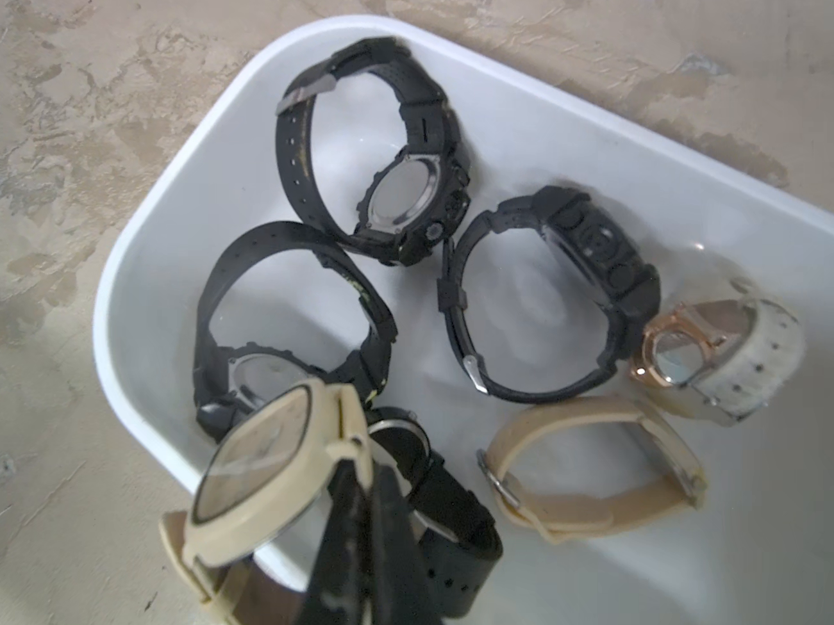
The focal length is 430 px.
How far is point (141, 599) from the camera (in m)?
0.185
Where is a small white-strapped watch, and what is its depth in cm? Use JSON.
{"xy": [720, 351], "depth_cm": 13.0}
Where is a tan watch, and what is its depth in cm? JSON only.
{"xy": [567, 517], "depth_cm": 15.8}
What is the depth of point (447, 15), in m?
0.250
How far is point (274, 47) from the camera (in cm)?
17.9
